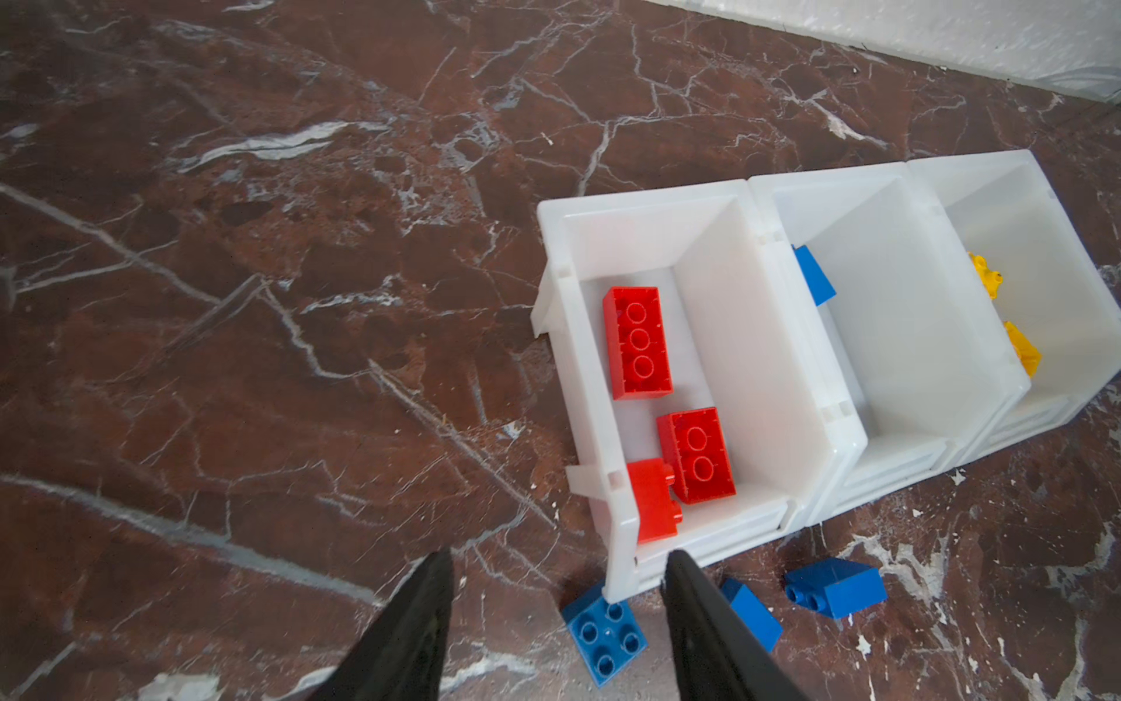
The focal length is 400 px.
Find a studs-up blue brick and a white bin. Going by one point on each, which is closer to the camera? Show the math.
Studs-up blue brick: at (601, 624), depth ~ 20.2 cm
White bin: at (683, 242), depth ~ 25.1 cm
Depths: 20.2 < 25.1
Closer to the camera: studs-up blue brick
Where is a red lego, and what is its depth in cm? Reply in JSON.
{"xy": [632, 305], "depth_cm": 24.7}
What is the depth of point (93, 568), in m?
0.183
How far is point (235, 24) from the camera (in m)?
0.271
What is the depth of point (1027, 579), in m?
0.281
